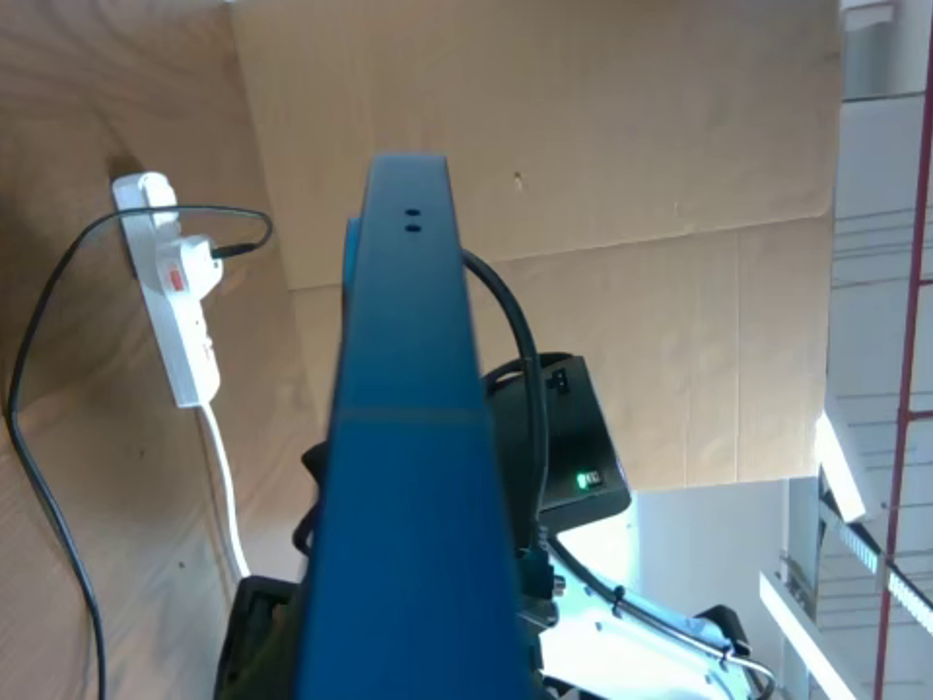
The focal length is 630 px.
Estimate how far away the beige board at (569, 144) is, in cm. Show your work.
True size ≈ 78.1 cm
Opposite edges: (261, 144), (834, 144)
Size in pixels = 834 - 261 = 573 px
Depth = focal length × true size / size in pixels = 630 × 78.1 / 573 = 85.9 cm
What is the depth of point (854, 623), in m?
3.50
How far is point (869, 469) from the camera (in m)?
3.17
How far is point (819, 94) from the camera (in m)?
0.80
